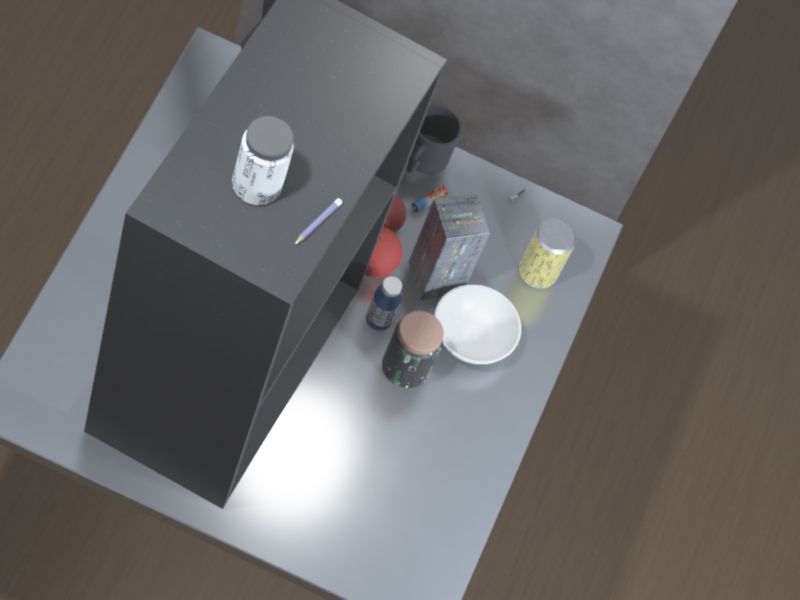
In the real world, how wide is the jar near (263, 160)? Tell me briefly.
Approximately 0.06 metres.
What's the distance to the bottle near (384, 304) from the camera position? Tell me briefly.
Looks like 3.60 metres.
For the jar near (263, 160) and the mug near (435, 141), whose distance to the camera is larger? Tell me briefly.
It's the mug.
